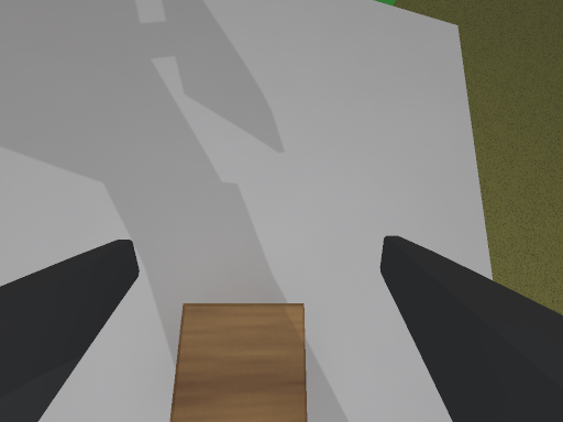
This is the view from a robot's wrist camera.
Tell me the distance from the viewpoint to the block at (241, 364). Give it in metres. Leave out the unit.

0.092

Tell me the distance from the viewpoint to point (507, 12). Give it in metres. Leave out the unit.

1.739

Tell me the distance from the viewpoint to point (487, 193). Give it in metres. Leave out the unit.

1.226

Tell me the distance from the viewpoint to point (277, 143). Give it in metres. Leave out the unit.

0.174

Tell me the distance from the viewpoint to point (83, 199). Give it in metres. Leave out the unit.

0.142

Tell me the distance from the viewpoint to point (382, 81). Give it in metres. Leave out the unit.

0.209

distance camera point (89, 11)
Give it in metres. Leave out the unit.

0.181

